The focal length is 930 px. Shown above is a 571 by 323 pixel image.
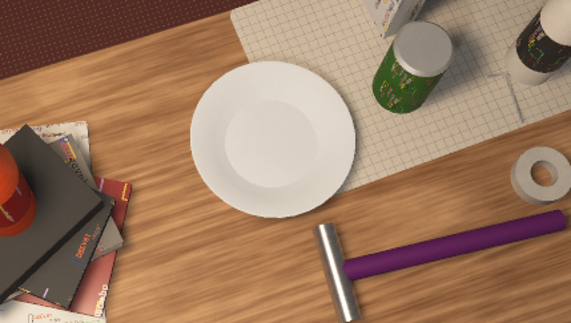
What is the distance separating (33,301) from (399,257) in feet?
1.327

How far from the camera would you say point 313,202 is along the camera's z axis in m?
1.057

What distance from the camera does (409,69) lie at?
101.2cm

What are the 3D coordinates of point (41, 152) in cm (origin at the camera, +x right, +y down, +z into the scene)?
(-25.6, -1.0, 96.2)

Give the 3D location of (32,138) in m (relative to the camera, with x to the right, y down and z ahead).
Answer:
(-0.267, -0.024, 0.965)

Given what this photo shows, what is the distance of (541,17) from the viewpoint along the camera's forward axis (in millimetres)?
1050

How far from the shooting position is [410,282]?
106.6 centimetres

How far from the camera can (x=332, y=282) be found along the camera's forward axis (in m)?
1.033

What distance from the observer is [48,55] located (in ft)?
6.585

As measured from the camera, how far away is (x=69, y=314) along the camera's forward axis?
3.270ft

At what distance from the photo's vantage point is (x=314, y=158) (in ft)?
3.586

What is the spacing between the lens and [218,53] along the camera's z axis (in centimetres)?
112.4

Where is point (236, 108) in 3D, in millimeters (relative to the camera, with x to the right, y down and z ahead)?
(-58, -63, 1099)
